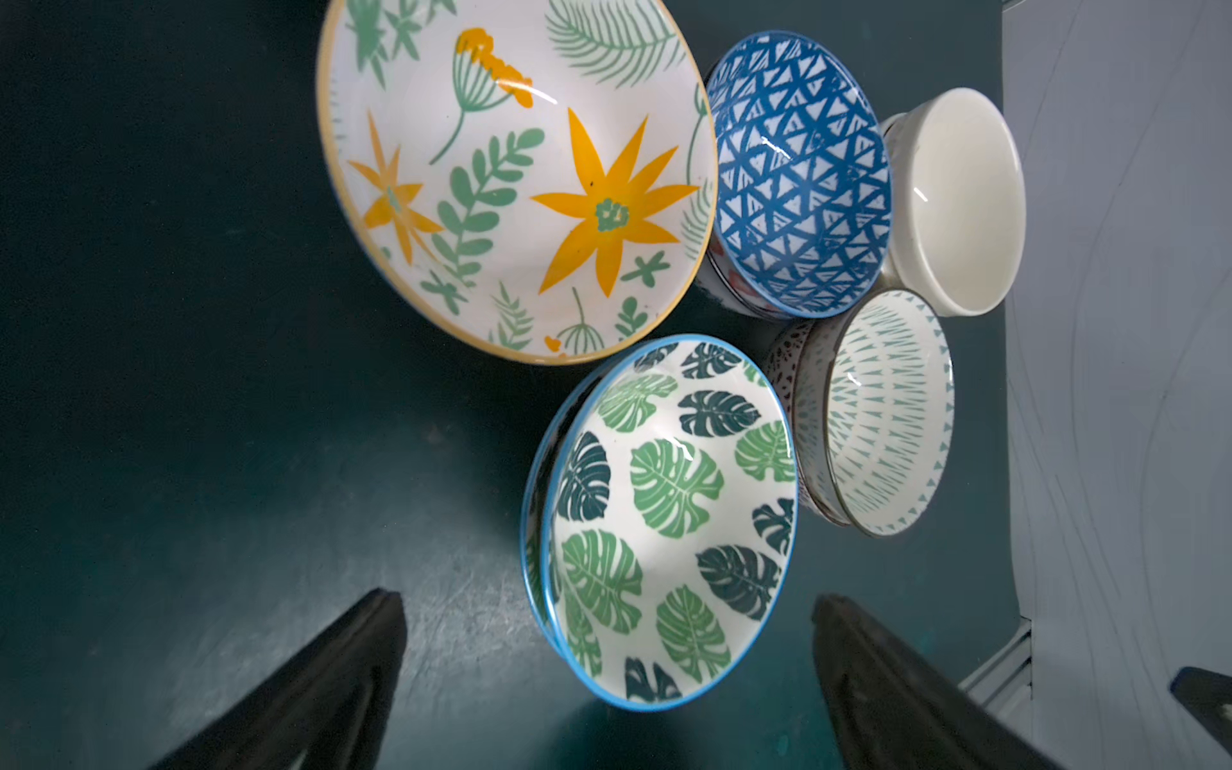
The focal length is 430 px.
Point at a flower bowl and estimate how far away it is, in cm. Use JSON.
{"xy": [520, 135], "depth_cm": 16.1}
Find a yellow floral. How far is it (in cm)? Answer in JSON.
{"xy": [618, 199], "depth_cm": 17.3}
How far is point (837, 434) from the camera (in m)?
0.256
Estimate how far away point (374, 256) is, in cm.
10.6
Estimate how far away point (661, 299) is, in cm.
14.7
